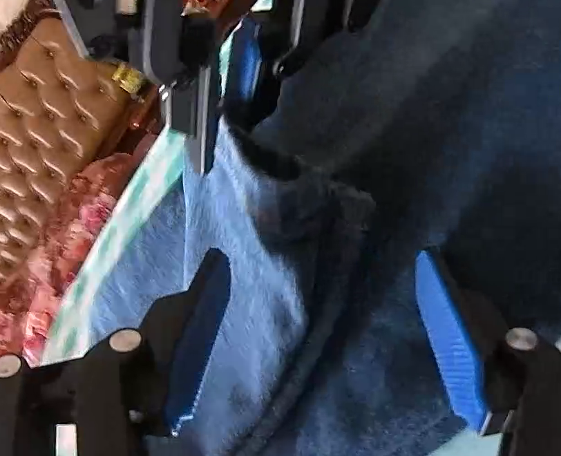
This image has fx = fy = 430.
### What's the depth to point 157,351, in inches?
Estimated at 3.2 inches.

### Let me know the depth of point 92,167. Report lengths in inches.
Depth: 52.1 inches.

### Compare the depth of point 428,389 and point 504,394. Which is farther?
Probably point 428,389.

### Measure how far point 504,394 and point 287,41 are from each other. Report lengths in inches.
About 4.4 inches, straight-line.

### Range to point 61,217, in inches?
I'd say 49.6 inches.

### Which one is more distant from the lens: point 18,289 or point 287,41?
Point 18,289 is the more distant one.

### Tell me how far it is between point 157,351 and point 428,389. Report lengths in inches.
Straight line: 3.3 inches.

